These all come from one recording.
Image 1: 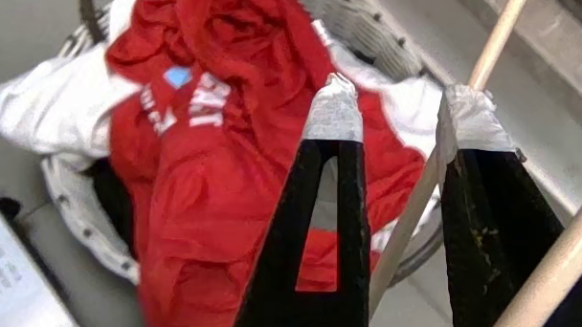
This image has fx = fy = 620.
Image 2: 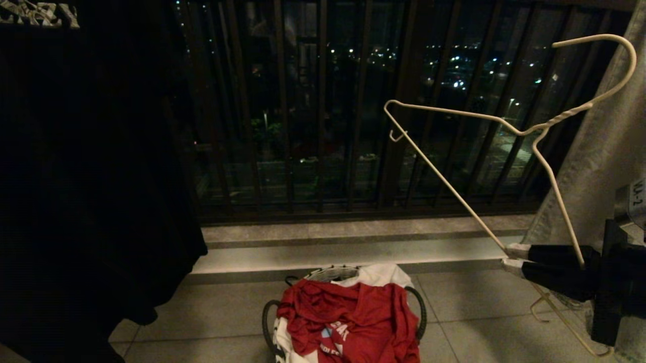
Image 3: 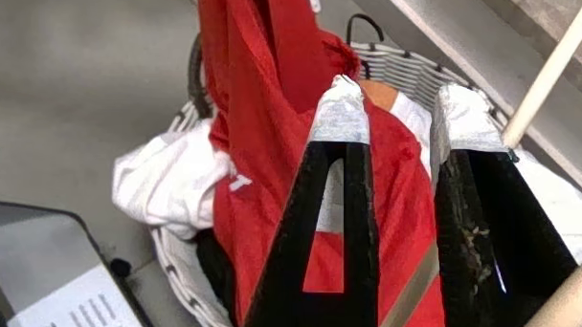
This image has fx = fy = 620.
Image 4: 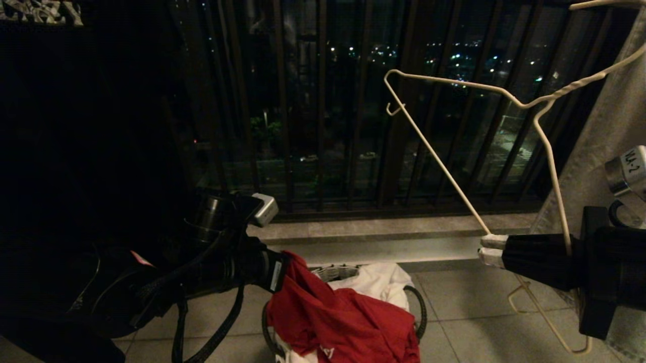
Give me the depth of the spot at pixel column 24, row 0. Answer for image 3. 105.7 cm
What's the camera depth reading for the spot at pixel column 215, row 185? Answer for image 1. 52.8 cm
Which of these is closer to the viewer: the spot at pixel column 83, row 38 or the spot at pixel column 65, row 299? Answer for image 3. the spot at pixel column 65, row 299
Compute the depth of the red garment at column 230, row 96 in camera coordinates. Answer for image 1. 53.2 cm
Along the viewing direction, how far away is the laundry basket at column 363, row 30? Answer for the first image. 67.0 cm
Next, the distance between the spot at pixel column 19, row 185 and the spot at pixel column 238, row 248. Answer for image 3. 49.2 cm
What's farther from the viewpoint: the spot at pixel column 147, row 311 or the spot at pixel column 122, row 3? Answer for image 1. the spot at pixel column 122, row 3
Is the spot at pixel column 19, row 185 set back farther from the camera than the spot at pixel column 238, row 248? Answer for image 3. yep
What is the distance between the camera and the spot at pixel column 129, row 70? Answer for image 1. 56.0 cm
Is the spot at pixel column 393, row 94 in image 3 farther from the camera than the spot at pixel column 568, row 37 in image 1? nope
